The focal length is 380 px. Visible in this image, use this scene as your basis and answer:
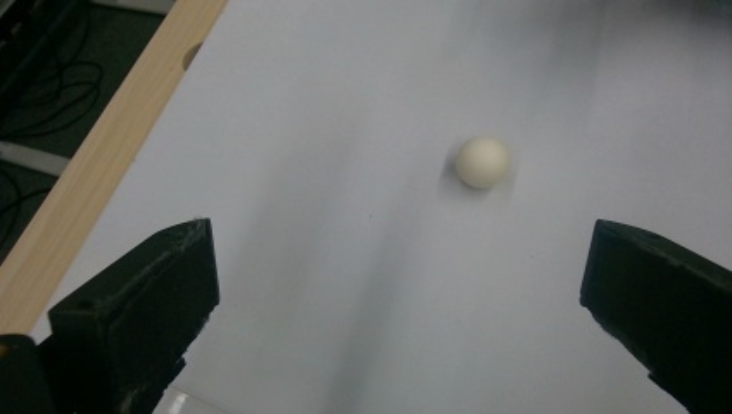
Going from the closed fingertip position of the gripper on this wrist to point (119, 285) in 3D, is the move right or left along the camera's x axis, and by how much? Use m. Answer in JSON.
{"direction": "left", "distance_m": 0.050}

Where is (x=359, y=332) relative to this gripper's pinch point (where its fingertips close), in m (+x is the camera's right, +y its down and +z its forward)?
(-0.014, 0.086, 0.167)

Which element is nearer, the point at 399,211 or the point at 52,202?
the point at 399,211

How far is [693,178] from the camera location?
283mm

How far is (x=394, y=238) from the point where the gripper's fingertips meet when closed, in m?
0.191

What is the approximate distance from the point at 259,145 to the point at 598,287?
32.8cm

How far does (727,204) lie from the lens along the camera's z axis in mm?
273

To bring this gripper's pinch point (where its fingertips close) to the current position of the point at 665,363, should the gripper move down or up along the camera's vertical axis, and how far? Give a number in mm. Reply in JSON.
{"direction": "down", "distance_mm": 20}

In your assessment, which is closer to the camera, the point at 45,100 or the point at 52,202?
the point at 52,202

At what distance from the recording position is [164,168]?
0.365 metres

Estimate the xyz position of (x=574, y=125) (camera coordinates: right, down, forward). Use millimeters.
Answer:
(176, -70, 316)

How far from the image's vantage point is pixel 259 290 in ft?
0.999

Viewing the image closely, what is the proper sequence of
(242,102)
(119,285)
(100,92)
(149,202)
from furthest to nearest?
1. (100,92)
2. (242,102)
3. (149,202)
4. (119,285)

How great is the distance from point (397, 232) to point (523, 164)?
119 mm

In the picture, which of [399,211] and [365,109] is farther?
[365,109]

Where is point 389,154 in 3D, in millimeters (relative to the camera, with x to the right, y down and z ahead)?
(20, -47, 333)

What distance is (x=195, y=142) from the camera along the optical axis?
371mm

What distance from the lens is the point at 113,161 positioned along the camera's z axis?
15.83 inches

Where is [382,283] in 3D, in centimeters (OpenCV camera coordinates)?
(1.3, 5.9, 29.1)

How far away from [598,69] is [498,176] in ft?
0.513

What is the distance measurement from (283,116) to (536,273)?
0.264 m

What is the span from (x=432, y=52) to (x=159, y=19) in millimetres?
1632

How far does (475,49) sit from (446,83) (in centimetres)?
4.9

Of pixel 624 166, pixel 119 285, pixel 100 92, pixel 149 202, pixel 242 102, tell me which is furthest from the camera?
pixel 100 92

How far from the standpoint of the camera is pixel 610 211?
0.284 meters

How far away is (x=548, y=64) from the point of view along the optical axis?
342mm

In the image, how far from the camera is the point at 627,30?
342mm
